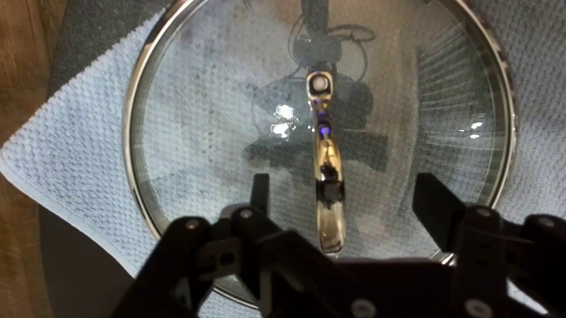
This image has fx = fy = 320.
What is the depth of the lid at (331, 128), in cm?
19.4
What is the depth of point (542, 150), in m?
0.210
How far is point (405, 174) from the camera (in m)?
0.218
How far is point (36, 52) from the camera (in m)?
0.988
